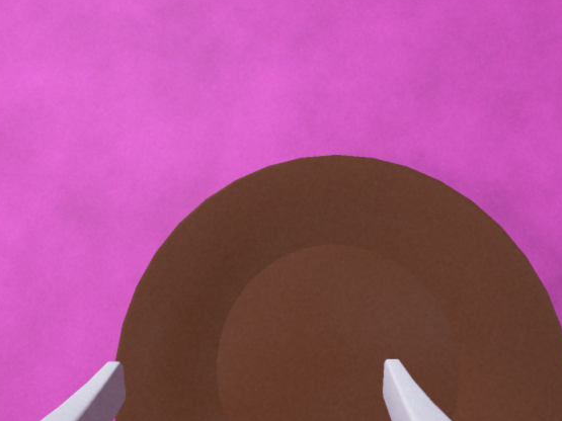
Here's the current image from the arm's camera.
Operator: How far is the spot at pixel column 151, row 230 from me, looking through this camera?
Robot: It's roughly 24.8 centimeters from the lens.
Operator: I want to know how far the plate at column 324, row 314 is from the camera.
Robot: Its depth is about 22.4 centimeters.
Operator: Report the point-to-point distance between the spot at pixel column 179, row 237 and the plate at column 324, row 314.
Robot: 9.3 centimeters or so.
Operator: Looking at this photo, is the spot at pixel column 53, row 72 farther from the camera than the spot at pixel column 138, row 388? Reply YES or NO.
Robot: YES
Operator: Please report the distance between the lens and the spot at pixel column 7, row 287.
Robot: Roughly 24.6 centimeters.
